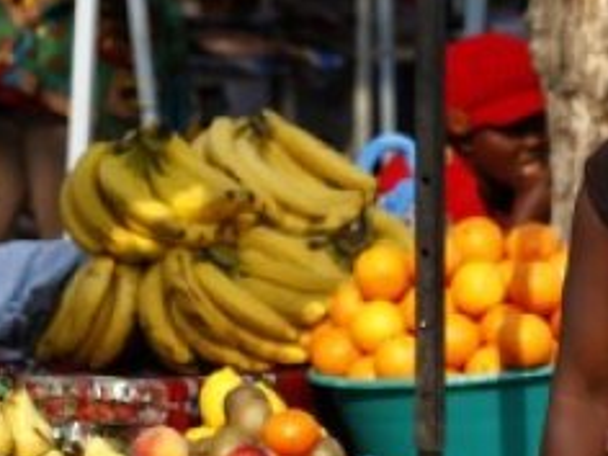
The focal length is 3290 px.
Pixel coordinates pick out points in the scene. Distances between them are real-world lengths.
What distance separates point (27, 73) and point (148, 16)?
54 cm

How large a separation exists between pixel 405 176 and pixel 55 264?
155cm

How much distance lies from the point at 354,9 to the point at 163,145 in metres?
5.71

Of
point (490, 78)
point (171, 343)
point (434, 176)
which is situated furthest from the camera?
point (490, 78)

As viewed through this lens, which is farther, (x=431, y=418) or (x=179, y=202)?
(x=179, y=202)

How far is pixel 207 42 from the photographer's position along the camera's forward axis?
39.6ft

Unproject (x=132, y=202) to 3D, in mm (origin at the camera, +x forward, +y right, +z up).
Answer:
(6485, -337, 51)

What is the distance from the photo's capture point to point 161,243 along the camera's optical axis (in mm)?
6515

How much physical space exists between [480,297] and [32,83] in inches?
140

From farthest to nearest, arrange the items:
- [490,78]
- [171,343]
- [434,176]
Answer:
[490,78]
[171,343]
[434,176]

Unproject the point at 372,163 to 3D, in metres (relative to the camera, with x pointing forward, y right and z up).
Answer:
(8.28, 0.17, 0.16)

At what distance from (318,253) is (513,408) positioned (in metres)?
0.72

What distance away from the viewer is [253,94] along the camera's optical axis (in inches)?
499

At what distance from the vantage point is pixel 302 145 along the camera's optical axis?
6.79m

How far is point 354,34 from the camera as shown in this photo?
12222 mm

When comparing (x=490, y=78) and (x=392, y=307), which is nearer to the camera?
(x=392, y=307)

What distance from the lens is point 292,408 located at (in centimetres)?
622

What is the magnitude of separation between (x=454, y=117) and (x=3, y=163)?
8.16 feet

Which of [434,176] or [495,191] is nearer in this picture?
[434,176]

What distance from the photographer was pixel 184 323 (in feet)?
21.1

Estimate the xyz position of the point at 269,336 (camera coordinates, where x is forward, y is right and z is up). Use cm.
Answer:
(640, -7, -21)

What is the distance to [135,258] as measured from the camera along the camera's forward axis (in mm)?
6532

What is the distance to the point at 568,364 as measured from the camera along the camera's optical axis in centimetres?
413
